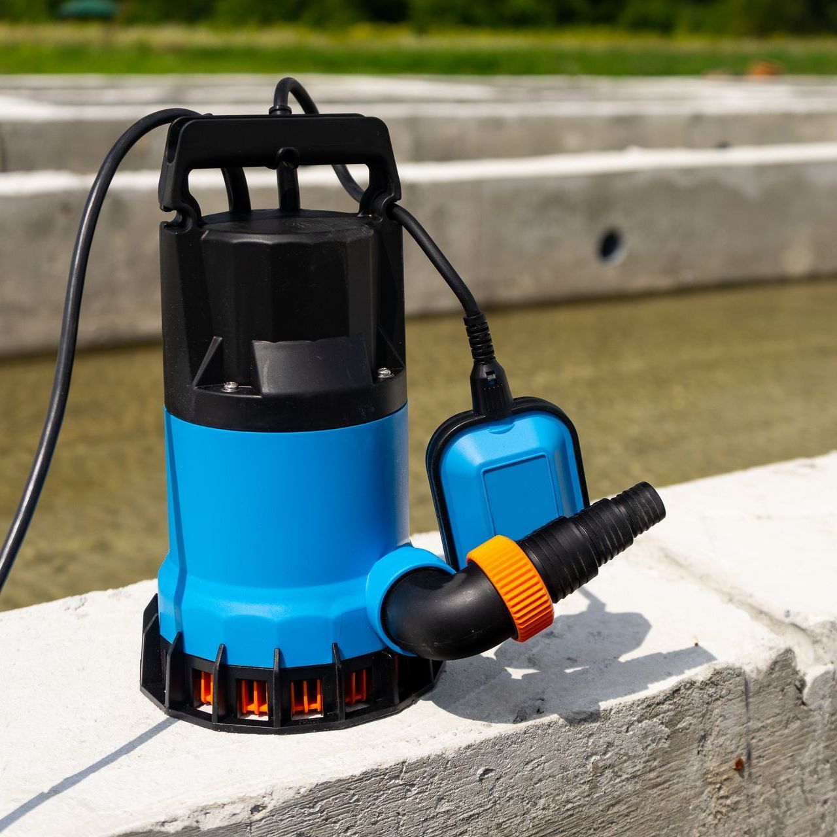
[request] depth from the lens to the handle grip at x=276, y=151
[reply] Approximately 89.7 centimetres.
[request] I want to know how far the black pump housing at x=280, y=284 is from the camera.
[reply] Approximately 88.2 centimetres.
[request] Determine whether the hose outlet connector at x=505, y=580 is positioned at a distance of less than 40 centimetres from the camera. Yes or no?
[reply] No.
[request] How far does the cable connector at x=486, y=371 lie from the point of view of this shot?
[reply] Approximately 92.9 centimetres.
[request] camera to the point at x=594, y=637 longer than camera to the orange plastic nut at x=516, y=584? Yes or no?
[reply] Yes.
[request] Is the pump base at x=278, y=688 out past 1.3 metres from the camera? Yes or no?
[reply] No.
